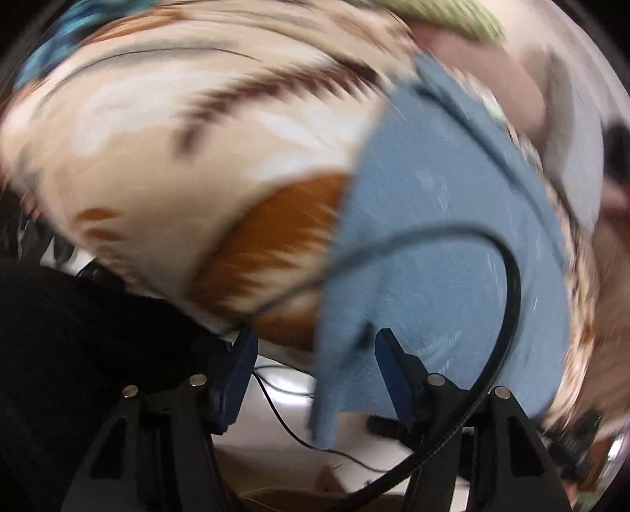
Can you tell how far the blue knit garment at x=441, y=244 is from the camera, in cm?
I'd say 13.5 cm.
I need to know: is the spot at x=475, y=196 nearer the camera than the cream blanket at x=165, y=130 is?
no
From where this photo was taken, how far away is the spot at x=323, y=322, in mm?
Roughly 106 mm from the viewpoint.
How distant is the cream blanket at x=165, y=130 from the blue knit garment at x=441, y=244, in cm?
17.5 cm
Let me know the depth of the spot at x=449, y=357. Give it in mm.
About 127 mm from the camera.
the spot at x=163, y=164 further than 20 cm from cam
no
